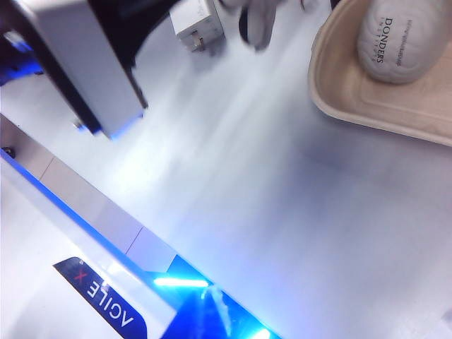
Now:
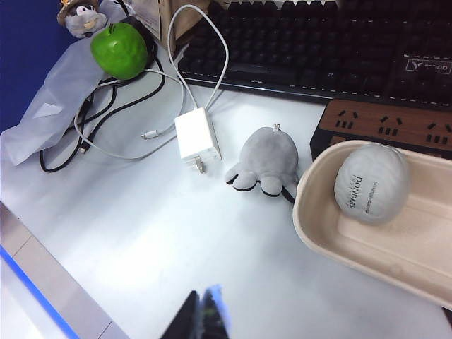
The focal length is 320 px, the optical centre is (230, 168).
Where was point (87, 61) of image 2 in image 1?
out of view
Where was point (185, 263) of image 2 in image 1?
[193, 151]
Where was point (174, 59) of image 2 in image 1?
out of view
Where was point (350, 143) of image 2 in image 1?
out of view
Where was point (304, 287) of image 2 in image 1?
[323, 161]
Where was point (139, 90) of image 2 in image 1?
out of view
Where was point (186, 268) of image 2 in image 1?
[195, 156]
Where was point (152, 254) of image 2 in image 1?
[159, 146]
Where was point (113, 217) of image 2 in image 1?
hidden
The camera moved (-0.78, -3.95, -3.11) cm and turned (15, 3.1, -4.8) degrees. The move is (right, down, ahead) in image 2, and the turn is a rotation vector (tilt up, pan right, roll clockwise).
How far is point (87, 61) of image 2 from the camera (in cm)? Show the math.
Same point in image 1: out of view, so can't triangulate
Depth ≈ 52.4 cm
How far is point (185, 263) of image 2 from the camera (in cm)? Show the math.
Same point in image 1: (193, 151)
Lens distortion: small
Without the rotation = (193, 151) rotated by (-15, -3.1, 4.8) degrees = (172, 232)
Disparity in y = 232 − 263 = -31 px
Pixels from centre = 232 − 168 = 64 px
Depth = (focal length × move down − pixels from centre × move ahead) / disparity = (320 × (-3.95) − 64 × (-3.11)) / (-31) = (-1264 − (-199.04)) / (-31) = -1064.96 / (-31) = 34.4 cm
